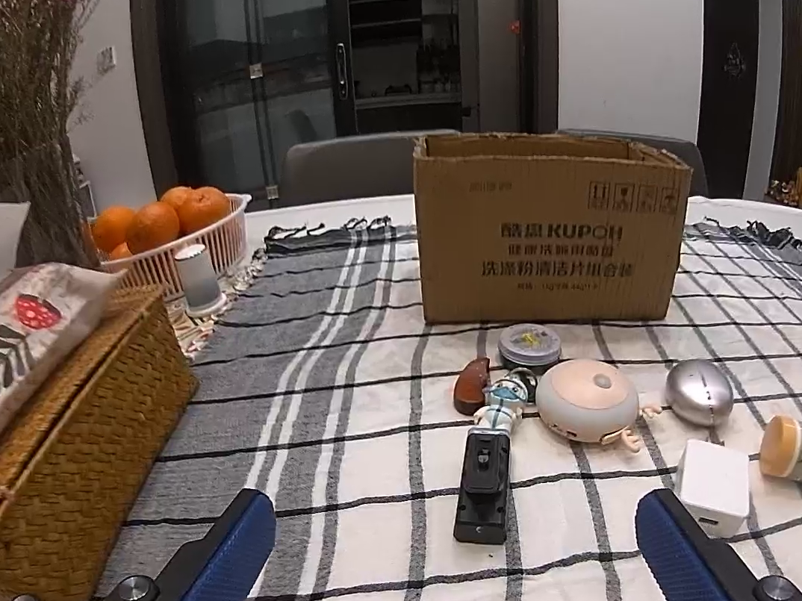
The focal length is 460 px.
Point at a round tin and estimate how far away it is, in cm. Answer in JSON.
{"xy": [529, 345], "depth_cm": 35.1}
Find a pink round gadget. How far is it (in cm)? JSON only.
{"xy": [585, 401], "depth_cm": 28.1}
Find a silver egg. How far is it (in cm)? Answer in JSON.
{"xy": [698, 392], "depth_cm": 28.7}
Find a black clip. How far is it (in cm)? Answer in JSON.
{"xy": [482, 489], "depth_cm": 22.2}
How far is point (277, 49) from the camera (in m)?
1.30
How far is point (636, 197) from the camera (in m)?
0.33
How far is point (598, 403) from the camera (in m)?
0.28
